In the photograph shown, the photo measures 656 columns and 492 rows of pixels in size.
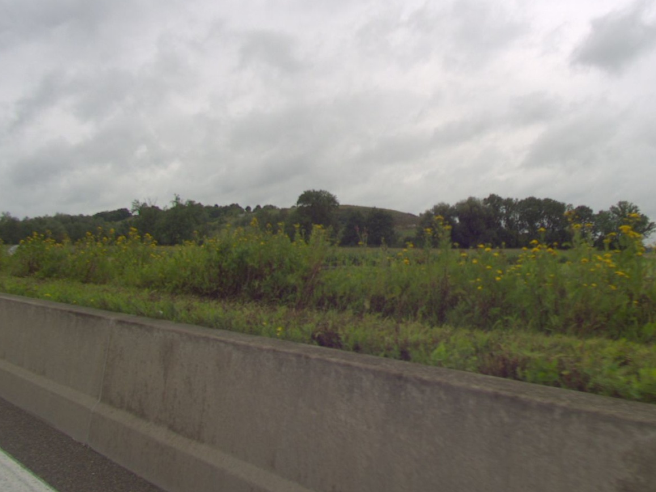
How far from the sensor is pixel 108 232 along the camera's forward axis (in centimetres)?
954

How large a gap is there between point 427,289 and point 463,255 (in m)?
0.54

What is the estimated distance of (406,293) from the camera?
4.90 metres

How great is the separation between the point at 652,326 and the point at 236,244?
180 inches

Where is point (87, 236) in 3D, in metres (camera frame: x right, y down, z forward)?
(-4.54, -0.18, 11.24)

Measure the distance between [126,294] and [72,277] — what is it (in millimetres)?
3216

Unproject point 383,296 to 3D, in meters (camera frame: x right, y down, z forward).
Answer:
(0.52, 0.46, 5.27)

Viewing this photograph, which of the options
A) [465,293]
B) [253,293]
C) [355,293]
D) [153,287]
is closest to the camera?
[465,293]

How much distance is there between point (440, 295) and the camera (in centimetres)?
475

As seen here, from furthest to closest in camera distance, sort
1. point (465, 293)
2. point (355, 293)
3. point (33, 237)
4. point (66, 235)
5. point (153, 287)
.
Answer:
point (66, 235) > point (33, 237) > point (153, 287) > point (355, 293) > point (465, 293)

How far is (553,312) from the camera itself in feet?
12.9

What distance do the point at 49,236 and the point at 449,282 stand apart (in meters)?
10.5

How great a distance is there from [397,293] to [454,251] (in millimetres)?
835

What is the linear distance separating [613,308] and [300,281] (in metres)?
3.03

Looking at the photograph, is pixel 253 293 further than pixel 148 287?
No

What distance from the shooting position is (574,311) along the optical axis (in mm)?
3850

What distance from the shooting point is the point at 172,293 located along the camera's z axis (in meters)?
7.05

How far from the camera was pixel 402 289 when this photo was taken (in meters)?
4.75

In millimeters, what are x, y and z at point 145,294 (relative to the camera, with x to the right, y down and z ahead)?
(-2220, 576, 7195)

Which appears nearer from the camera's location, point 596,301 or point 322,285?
point 596,301

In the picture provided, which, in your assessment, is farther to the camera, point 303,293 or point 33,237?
point 33,237

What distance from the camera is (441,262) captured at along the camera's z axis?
469 centimetres

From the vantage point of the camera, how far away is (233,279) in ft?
22.1
